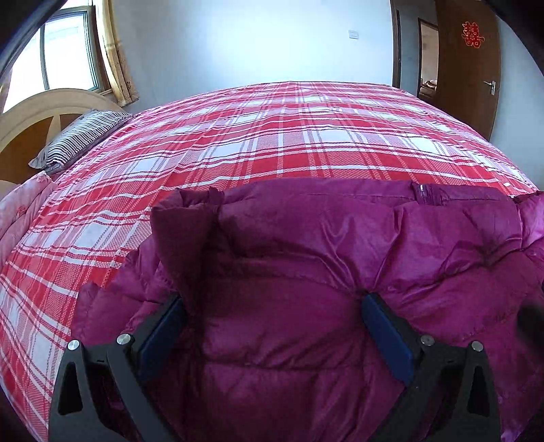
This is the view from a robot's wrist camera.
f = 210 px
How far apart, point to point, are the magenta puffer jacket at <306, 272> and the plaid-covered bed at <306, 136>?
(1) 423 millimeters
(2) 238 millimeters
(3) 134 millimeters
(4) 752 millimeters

2

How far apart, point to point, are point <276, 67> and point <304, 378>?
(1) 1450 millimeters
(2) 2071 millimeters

2

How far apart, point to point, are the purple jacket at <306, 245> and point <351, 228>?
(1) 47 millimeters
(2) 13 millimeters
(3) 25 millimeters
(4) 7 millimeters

3

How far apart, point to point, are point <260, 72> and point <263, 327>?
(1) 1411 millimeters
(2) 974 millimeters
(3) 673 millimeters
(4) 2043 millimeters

4

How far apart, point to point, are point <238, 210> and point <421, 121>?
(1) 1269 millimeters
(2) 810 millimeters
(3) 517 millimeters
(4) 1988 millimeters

3

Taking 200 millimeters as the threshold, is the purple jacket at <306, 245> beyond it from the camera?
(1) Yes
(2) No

2

